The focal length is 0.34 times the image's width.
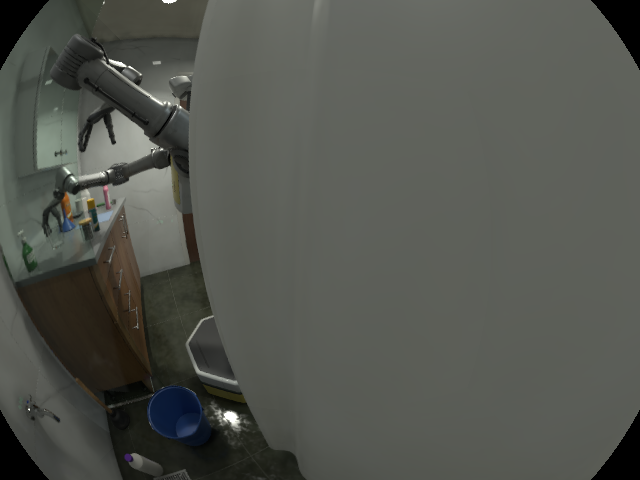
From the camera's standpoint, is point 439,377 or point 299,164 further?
point 299,164

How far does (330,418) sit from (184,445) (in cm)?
117.3

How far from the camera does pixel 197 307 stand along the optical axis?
1.570 m

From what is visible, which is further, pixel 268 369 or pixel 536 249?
pixel 268 369

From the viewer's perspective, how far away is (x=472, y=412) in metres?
0.073

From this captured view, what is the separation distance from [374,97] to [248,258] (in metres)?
0.218

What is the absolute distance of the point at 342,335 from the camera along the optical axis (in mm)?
119

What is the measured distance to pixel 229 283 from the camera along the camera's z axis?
25.6 cm

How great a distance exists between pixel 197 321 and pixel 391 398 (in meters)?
1.741

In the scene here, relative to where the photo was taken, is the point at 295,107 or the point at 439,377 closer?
the point at 439,377

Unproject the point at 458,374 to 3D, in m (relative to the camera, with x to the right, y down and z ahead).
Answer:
(0.066, 0.064, 0.075)

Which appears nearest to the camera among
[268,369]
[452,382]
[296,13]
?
[452,382]

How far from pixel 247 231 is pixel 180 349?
1482 millimetres

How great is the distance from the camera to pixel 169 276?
6.178 feet

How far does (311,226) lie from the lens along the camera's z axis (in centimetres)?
13.3

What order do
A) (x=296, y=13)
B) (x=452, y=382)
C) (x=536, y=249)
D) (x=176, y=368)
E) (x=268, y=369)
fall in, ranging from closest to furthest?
(x=536, y=249) < (x=452, y=382) < (x=296, y=13) < (x=268, y=369) < (x=176, y=368)

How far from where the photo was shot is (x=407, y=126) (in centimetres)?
6.7

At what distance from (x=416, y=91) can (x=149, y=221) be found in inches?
93.90

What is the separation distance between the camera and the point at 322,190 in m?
0.113

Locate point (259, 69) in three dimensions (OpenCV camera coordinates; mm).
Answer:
(-60, -169, 165)

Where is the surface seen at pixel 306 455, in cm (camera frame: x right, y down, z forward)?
(-2.9, 45.9, 30.3)

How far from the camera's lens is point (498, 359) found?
0.062 metres

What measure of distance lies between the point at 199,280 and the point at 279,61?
217.7cm
